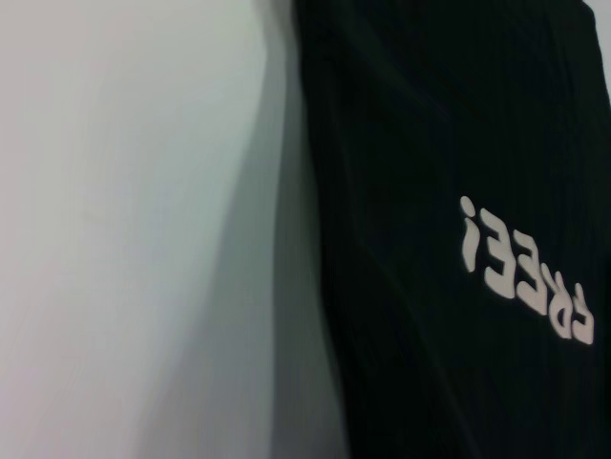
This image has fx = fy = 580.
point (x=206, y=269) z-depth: 19.4 centimeters
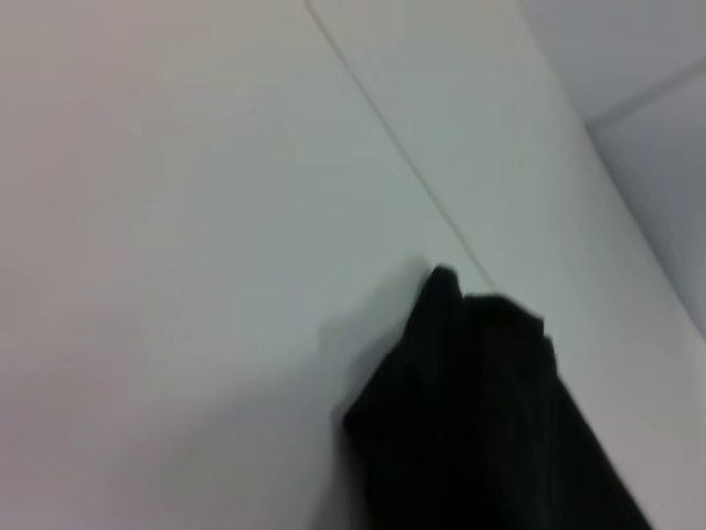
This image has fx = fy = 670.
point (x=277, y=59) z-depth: 31.0 centimeters
